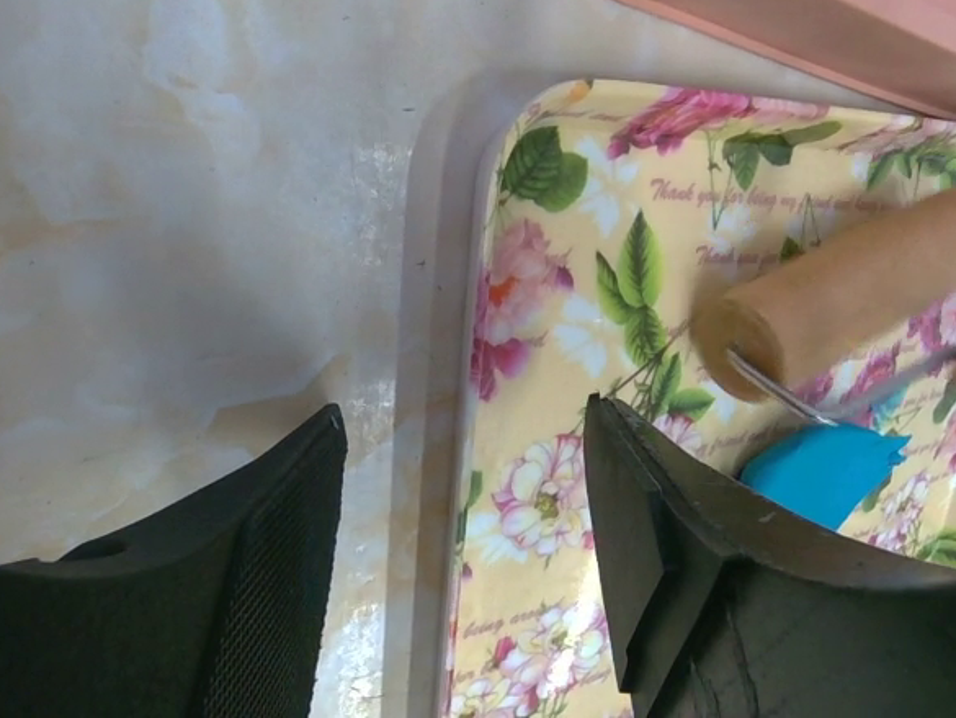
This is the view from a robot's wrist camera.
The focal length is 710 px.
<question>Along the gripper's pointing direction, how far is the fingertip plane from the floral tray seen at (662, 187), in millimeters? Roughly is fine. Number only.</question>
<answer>61</answer>
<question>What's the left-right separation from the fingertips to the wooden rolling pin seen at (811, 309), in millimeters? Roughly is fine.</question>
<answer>88 right</answer>
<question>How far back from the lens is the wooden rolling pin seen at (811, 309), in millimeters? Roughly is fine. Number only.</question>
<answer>183</answer>
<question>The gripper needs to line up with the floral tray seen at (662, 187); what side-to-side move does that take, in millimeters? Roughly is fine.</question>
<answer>48 right</answer>
